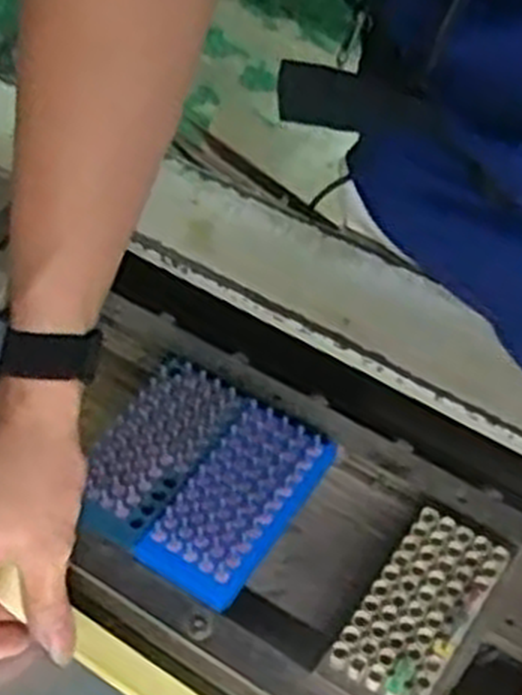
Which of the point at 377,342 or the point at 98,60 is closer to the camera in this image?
the point at 98,60

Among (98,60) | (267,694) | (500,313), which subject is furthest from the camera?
(500,313)

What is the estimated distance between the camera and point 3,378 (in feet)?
1.520

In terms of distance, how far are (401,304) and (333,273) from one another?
4.4 centimetres

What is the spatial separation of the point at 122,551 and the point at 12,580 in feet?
0.207

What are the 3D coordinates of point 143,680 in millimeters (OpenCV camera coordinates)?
(-59, 167, 507)

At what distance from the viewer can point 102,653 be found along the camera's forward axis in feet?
1.668

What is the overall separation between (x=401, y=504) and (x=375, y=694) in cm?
11.8

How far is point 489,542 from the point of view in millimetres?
542

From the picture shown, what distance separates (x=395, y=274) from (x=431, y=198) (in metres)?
0.064

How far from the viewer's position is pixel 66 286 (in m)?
0.466

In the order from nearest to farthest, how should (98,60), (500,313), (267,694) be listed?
(98,60) → (267,694) → (500,313)

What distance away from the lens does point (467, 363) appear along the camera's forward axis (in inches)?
22.00

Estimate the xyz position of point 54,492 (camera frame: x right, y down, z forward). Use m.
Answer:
(-0.095, 0.067, 0.469)

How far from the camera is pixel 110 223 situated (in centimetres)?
47.5

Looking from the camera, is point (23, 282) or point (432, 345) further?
point (432, 345)

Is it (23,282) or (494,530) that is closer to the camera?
(23,282)

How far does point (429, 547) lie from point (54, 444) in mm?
204

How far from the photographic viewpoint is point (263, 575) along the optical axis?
0.572 metres

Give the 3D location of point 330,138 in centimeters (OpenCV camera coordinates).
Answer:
(12.1, -36.8, 187.0)

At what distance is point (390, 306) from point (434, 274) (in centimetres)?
3.0

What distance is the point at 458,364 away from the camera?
559 millimetres

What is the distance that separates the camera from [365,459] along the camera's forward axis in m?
0.585
